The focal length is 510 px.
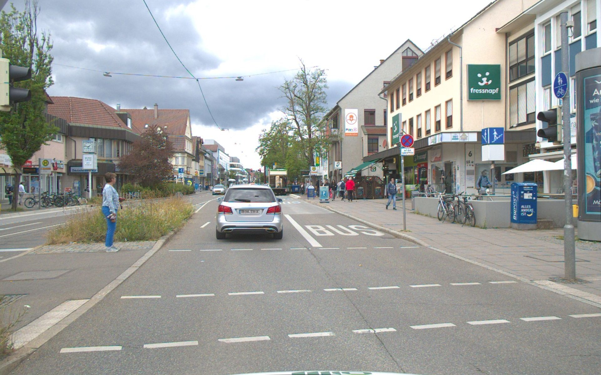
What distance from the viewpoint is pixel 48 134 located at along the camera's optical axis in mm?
32900

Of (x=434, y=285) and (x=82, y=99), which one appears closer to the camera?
(x=434, y=285)

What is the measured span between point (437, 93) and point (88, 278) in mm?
30179

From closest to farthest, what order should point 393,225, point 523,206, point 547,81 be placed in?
point 523,206, point 393,225, point 547,81

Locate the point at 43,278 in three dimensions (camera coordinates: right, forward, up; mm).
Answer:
(-4124, 7939, -1410)

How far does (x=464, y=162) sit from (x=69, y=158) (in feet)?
154

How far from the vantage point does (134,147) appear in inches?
2731

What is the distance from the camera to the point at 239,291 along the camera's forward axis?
705cm

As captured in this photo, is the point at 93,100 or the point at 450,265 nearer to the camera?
the point at 450,265

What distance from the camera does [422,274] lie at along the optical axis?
8.64 meters

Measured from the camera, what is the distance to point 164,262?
945 cm

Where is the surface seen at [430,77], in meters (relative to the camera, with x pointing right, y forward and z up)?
(8.83, 35.60, 7.22)

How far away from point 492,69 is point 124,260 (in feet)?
85.1

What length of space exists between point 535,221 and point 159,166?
50.2 m

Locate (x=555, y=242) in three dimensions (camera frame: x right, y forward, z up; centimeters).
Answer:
(647, 1311, -143)

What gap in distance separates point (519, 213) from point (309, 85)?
149 ft

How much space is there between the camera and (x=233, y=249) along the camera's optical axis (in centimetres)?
1163

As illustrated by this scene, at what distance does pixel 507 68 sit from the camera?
29871 mm

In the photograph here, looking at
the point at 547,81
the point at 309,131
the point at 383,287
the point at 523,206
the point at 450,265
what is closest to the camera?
the point at 383,287

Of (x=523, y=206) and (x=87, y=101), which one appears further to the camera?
(x=87, y=101)

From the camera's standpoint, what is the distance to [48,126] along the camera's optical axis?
33.2 meters

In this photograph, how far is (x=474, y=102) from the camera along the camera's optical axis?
97.7 ft

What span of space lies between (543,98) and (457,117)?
532cm
